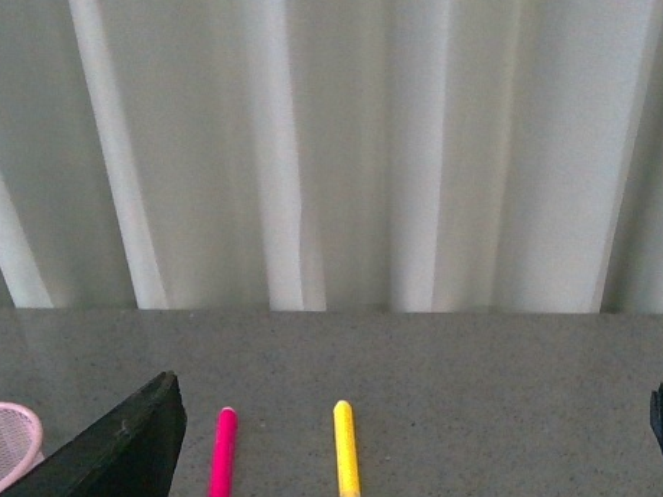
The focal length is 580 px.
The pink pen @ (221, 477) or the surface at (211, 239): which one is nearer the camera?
the pink pen @ (221, 477)
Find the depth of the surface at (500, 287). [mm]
about 667 millimetres
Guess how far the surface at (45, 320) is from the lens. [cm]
about 64.8 centimetres
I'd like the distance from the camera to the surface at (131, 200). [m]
about 0.592 metres
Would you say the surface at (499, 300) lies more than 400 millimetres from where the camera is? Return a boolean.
true
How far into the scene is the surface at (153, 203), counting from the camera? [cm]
about 59.9 centimetres
